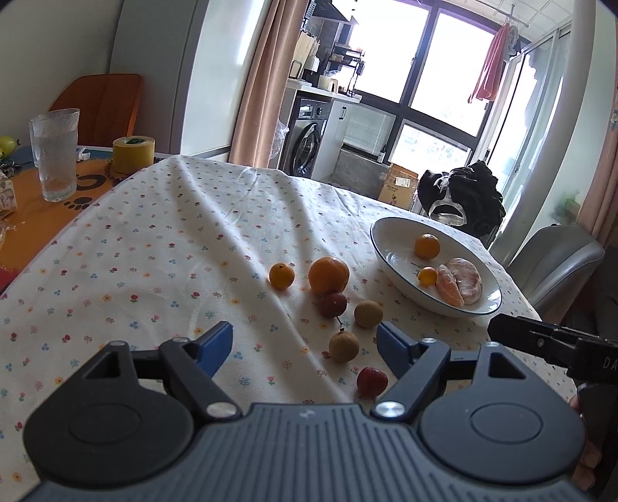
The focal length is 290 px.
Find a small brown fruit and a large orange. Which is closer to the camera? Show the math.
Small brown fruit: at (344, 344), depth ≈ 21.9 cm
Large orange: at (329, 274), depth ≈ 26.8 cm
Compare the depths: 21.9 < 26.8
Answer: small brown fruit
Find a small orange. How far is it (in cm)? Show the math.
Location: (282, 274)
Edges: (281, 262), (281, 289)
Span in pixels = 289 - 262 = 27 px
Real span ≈ 2.6 cm
Depth = focal length · real span / span in pixels = 290 · 2.6 / 27 = 27.9 cm
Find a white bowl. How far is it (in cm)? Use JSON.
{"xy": [393, 236], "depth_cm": 40.1}
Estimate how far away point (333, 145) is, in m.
2.45
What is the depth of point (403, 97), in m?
2.35
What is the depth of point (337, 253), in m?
0.36
